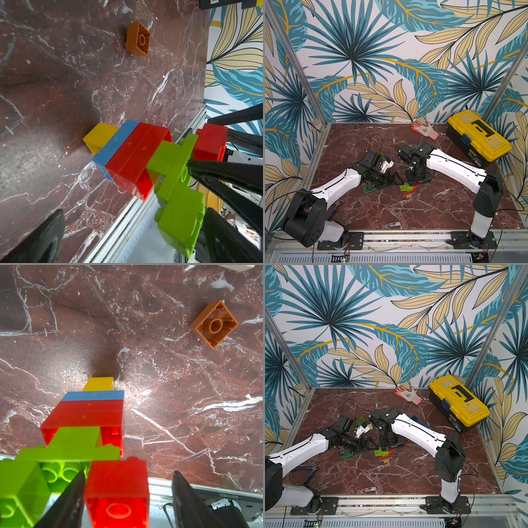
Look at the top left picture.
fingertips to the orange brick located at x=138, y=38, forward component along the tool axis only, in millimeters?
Around 179 millimeters.

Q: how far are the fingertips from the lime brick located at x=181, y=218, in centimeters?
Around 3.0 centimeters.

